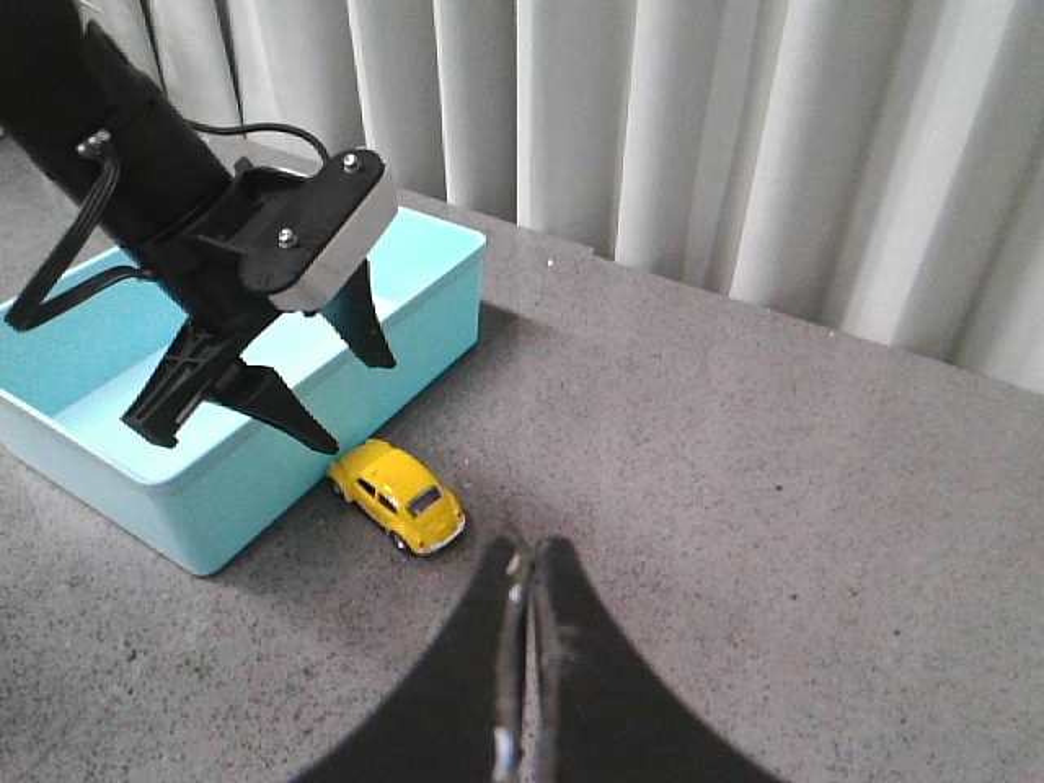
Planning a pinch grasp on the yellow beetle at (379, 477): how wide is it? approximately 4.8 cm
